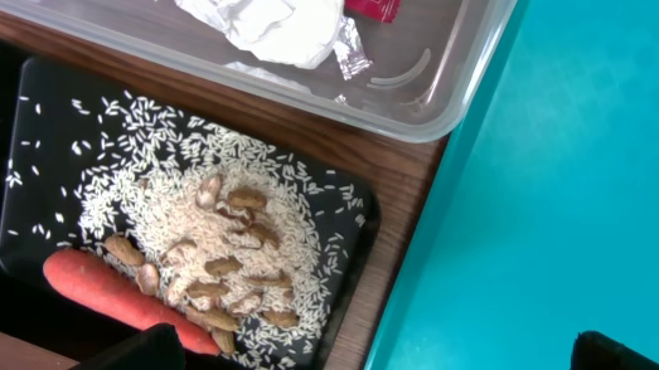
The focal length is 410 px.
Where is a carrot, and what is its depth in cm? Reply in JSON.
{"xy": [81, 277], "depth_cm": 27.8}
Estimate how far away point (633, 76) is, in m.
0.238
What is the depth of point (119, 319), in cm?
28.6
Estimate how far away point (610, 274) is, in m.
0.266
